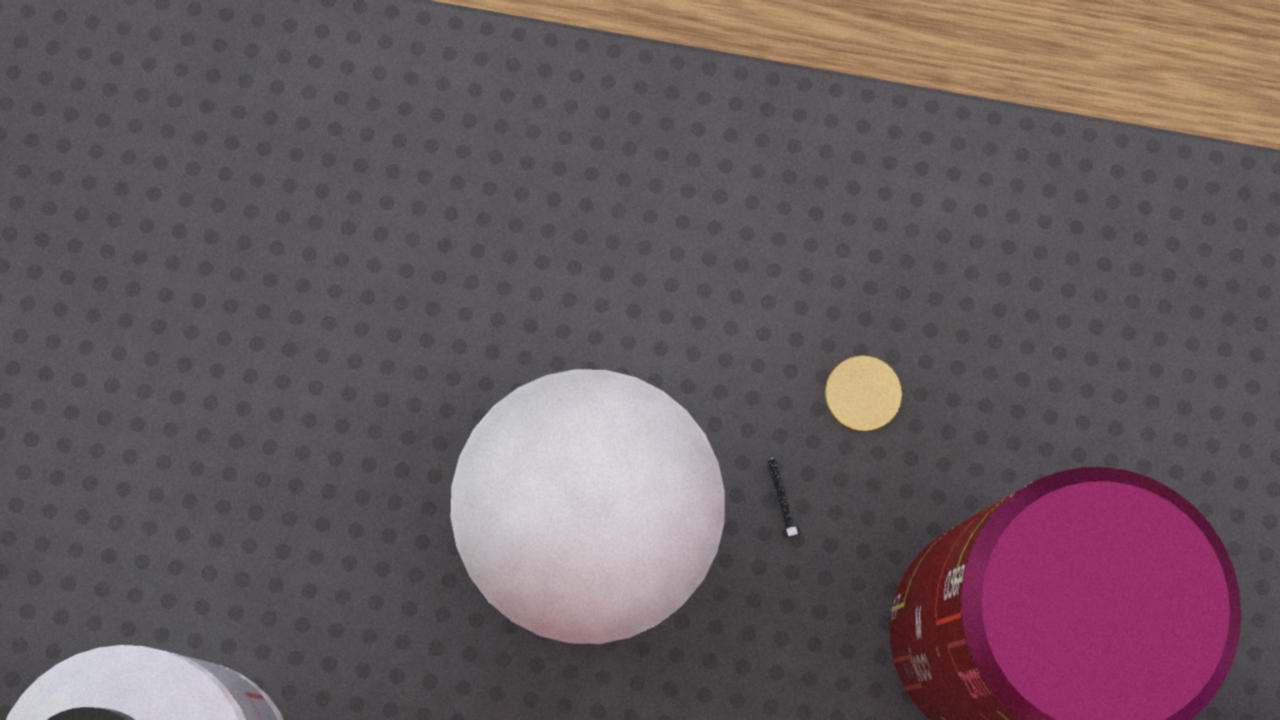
The distance from the camera to the coin seen at <863, 393> exceeds that to the can seen at <1070, 606> by 5 in.
The distance from the camera to the bolt seen at <782, 501> exceeds that to the surface at <1184, 589> by 5 in.
The distance from the camera to the surface at <642, 266> exceeds that to the surface at <1006, 564> by 5 in.
The distance from the camera to the surface at <171, 61> exceeds that to the ball seen at <587, 506> by 4 in.
A straight line from the surface at <1184, 589> to the bolt seen at <782, 501> would be 6 in long.
In this image, the depth of the surface at <103, 475> is roughly 25 in.
Seen from the camera, the surface at <926, 706> lies at a depth of 24 in.
The ball seen at <587, 506> and the coin seen at <863, 393> are 5 in apart.
